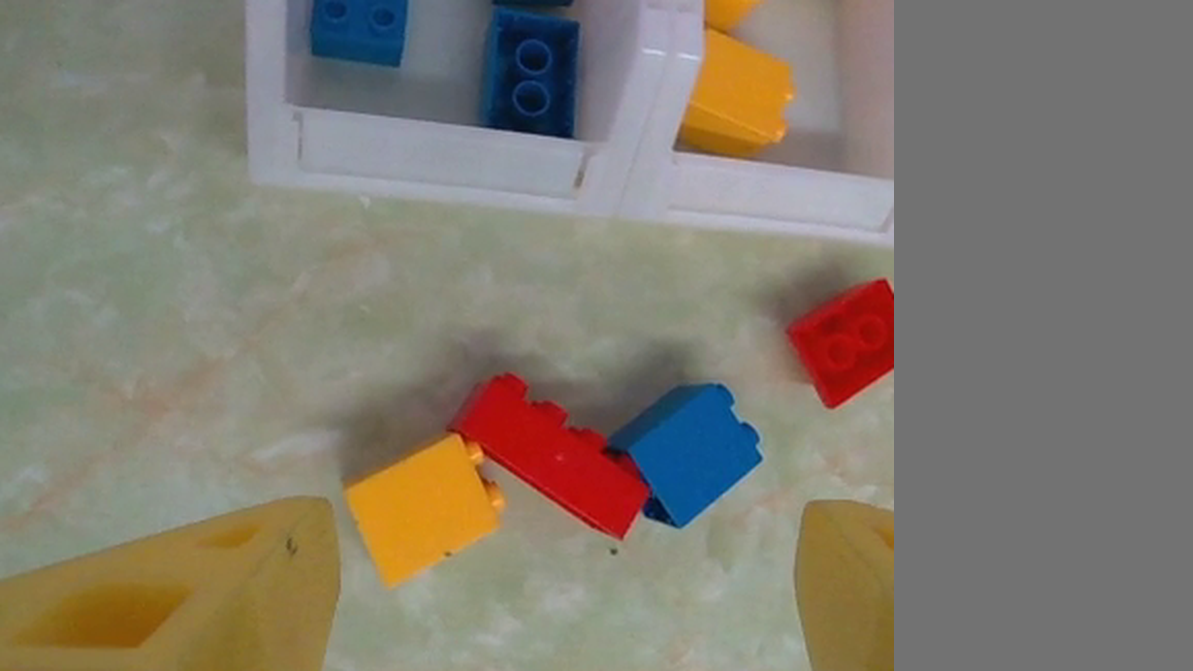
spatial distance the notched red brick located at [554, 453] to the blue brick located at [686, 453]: 0.045 m
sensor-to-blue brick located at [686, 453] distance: 0.269 m
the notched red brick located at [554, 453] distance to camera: 0.258 m
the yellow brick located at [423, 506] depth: 0.244 m
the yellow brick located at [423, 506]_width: 0.040 m
